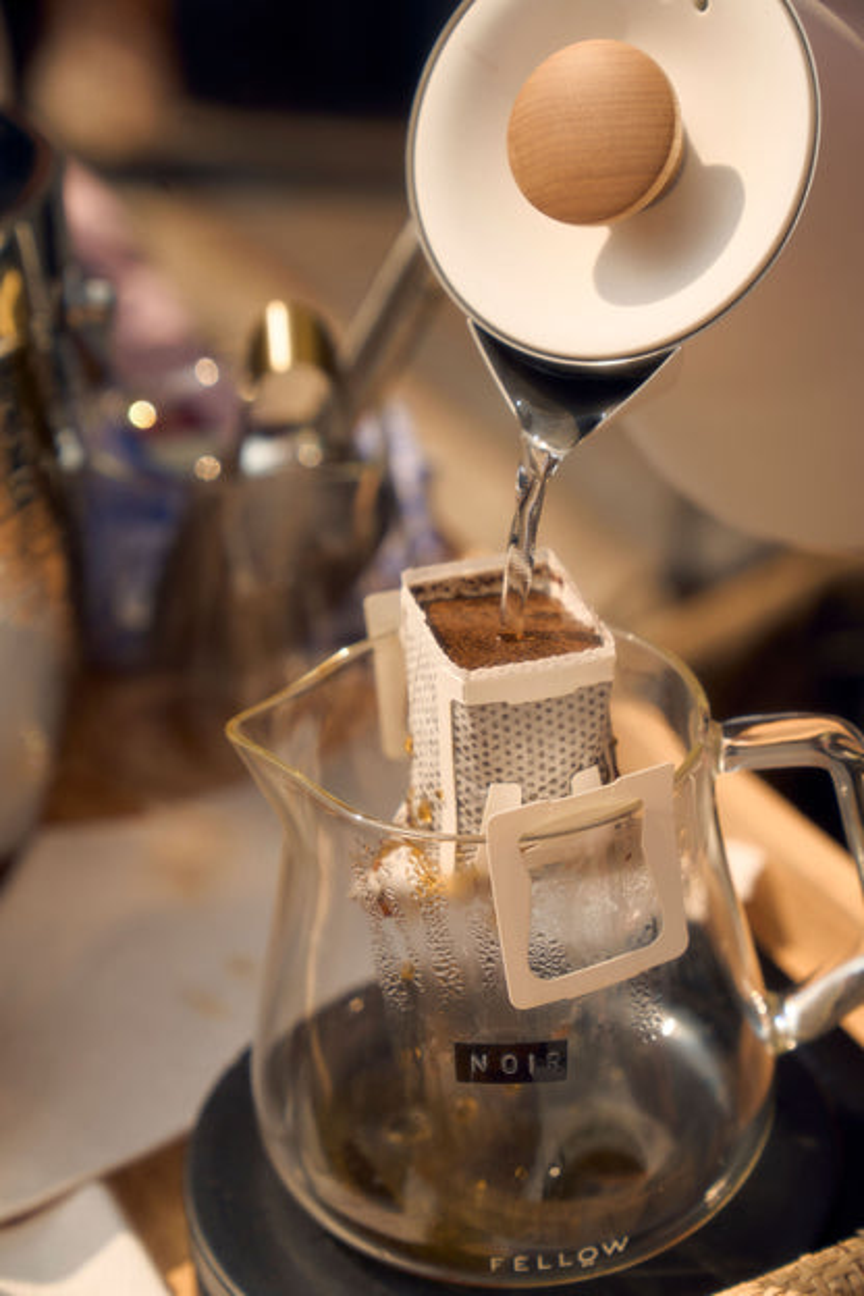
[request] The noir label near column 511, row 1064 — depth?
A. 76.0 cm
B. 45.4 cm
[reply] B
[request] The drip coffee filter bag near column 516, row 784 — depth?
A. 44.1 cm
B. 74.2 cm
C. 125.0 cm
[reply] A
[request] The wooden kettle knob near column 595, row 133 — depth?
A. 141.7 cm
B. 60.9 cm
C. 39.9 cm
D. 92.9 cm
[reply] C
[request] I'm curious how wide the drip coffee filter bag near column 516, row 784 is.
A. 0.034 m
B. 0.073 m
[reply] B
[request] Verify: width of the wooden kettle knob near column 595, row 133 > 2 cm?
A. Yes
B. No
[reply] A
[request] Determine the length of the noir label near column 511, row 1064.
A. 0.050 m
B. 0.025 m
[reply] B
